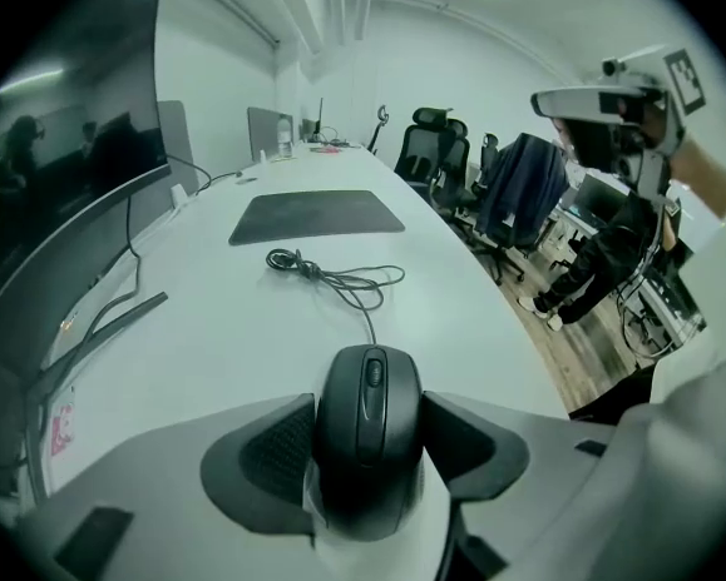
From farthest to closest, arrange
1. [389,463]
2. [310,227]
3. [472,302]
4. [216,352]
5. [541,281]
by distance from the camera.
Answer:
[541,281]
[310,227]
[472,302]
[216,352]
[389,463]

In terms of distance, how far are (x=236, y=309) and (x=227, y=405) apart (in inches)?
3.26

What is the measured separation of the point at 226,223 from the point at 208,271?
13.5 centimetres

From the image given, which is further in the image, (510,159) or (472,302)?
(510,159)

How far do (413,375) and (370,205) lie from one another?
32.2 cm

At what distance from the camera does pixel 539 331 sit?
3.825ft

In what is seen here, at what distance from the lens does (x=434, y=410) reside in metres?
0.088

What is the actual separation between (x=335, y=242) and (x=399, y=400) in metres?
0.200

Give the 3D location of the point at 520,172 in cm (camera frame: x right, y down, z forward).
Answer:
(103.2, -79.8, 92.2)

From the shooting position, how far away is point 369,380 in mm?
102

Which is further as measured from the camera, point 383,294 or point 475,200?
point 475,200

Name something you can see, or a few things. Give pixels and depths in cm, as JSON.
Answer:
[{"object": "black wired computer mouse", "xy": [368, 423], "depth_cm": 8.7}]

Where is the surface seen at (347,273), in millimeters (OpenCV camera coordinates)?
(-16, -18, 198)

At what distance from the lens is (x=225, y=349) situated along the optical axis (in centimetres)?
12.2

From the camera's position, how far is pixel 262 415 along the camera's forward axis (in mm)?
72

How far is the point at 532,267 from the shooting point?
1850 millimetres

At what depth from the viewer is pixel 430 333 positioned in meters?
0.152

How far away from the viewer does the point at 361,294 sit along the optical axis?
0.578 feet
